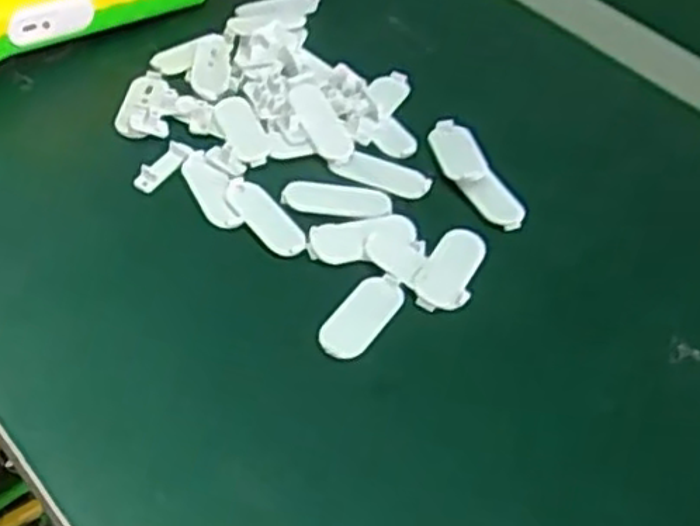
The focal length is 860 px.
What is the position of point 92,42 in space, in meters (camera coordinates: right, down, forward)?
(-0.145, -0.122, 0.483)

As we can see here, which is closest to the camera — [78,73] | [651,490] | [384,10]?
[651,490]

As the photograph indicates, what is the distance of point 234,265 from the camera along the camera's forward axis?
1.251 ft

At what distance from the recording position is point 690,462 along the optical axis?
0.35 metres

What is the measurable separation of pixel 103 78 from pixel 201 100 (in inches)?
2.32

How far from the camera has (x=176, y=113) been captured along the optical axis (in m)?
0.44

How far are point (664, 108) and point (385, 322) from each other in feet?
0.78

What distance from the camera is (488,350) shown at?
37.0 cm

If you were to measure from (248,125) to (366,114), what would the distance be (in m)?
0.06

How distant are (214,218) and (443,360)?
121 millimetres

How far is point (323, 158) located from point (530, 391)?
0.15m

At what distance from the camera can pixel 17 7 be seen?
42.2 cm

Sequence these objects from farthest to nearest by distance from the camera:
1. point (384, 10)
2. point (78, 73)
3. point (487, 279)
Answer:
point (384, 10) → point (78, 73) → point (487, 279)

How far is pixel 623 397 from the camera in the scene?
1.201ft

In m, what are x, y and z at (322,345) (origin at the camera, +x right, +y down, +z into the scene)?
(-0.012, 0.034, 0.352)

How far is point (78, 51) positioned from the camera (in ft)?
1.55

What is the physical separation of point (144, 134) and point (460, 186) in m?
0.15

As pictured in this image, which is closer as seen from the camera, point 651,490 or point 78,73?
point 651,490

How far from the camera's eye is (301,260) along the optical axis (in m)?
0.39

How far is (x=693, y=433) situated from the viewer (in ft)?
1.18

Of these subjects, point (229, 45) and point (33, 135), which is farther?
point (229, 45)

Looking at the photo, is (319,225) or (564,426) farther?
(319,225)

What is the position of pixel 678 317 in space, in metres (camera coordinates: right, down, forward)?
(0.138, 0.025, 0.397)
